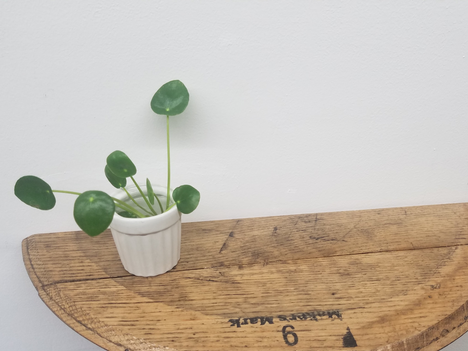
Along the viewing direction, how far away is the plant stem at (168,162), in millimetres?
557 mm
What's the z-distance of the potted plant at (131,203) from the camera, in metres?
0.582 m
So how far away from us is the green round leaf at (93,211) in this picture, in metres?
0.471 m
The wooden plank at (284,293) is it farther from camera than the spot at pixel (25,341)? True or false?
False
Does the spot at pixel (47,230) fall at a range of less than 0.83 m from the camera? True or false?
True
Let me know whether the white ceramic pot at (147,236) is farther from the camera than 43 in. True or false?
False
